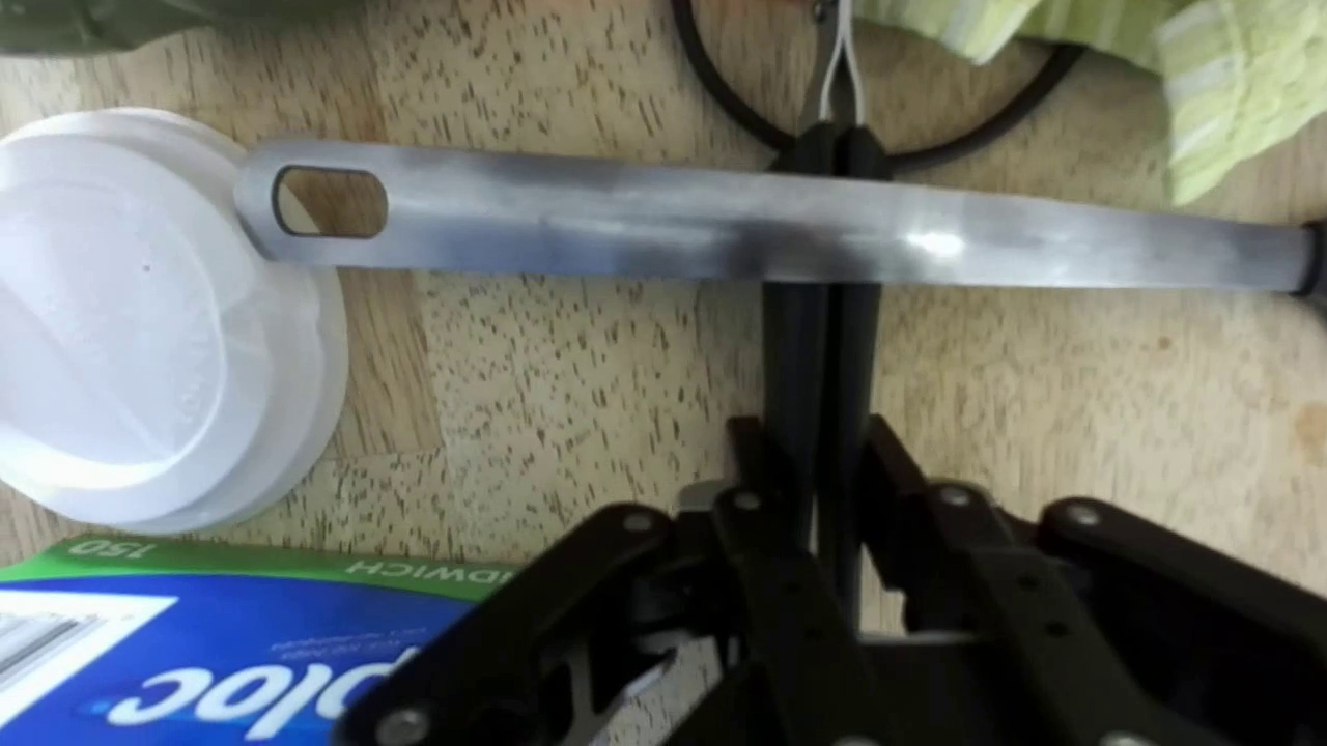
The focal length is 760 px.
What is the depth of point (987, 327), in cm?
16.8
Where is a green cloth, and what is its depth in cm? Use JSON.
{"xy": [1232, 50], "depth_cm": 12.4}
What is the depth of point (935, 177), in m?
0.164
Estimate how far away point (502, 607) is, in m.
0.100
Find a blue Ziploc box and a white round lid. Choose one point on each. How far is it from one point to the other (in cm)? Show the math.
Blue Ziploc box: at (181, 643), depth ~ 14.7 cm
White round lid: at (136, 355), depth ~ 14.9 cm
Difference across the image ~ 5.7 cm
Depth difference = 14.9 - 14.7 = 0.2 cm
Total distance = sqrt(difference across the image**2 + depth difference**2) = sqrt(5.7**2 + 0.2**2) = 5.7 cm
